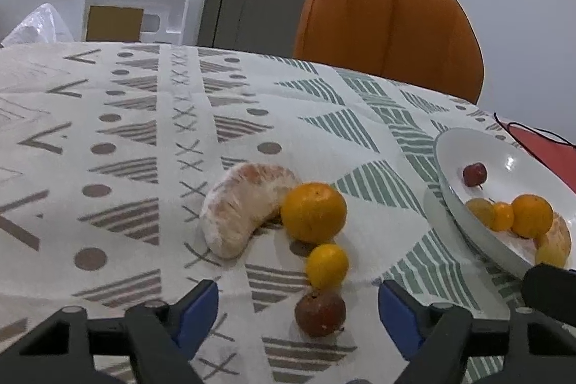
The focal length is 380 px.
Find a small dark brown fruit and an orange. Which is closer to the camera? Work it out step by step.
Small dark brown fruit: at (319, 311), depth ≈ 17.6 cm
Orange: at (314, 210), depth ≈ 21.5 cm
Compare the depths: 17.6 < 21.5
Closer to the camera: small dark brown fruit
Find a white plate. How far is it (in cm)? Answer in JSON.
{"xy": [514, 173], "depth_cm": 35.8}
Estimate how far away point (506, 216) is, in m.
0.279
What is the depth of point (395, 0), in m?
0.714
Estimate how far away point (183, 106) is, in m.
0.302
